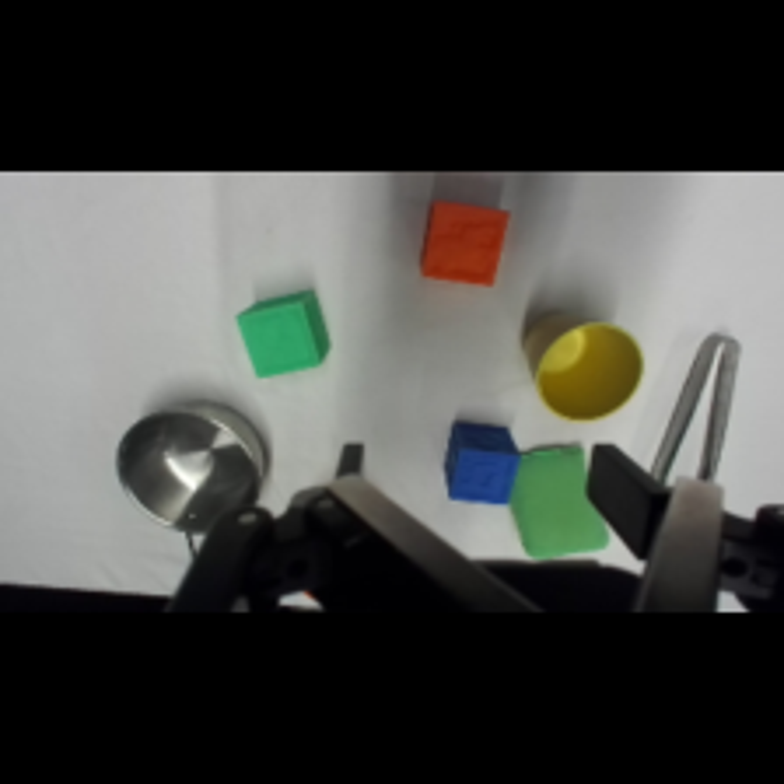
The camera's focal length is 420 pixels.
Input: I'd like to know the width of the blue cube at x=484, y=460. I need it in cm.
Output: Approximately 6.1 centimeters
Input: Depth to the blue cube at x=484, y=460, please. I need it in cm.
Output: Approximately 38.7 centimeters
